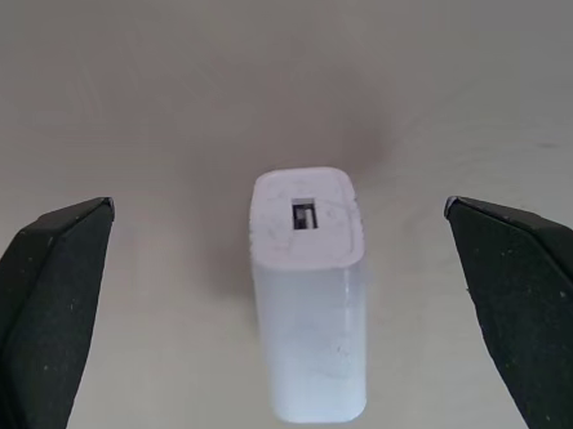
Question: Determine the physical width of the small white boxy plastic charger. Reply in plain English.
Answer: About 2.2 cm across.

Question: How long do you think the small white boxy plastic charger is? Reply in plain English.
Answer: It's about 6.1 cm long.

